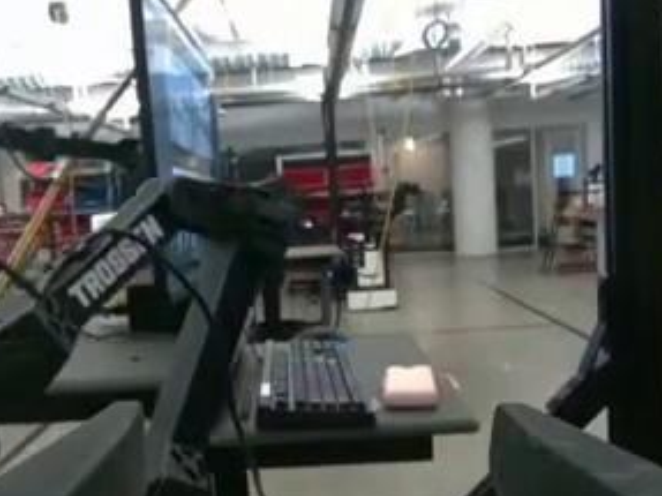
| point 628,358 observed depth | 0.57 metres. |
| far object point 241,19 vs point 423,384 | Point 241,19. |
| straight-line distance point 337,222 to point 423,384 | 4.02 metres. |
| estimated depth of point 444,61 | 5.28 metres. |
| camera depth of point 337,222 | 5.11 metres. |
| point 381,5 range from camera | 5.02 metres. |
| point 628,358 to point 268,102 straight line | 4.60 metres. |
